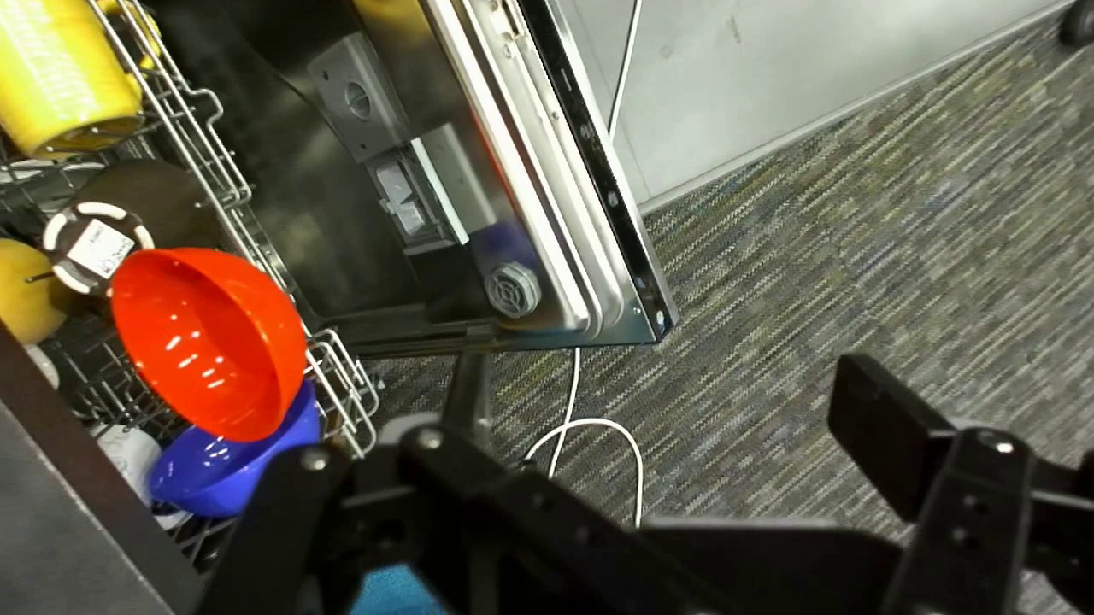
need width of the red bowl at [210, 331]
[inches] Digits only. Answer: 5.4
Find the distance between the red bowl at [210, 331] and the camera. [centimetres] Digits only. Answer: 42.2
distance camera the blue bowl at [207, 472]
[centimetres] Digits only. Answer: 47.8
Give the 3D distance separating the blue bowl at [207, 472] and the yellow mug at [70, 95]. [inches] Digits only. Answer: 11.0
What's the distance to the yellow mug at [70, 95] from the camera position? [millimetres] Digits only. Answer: 409
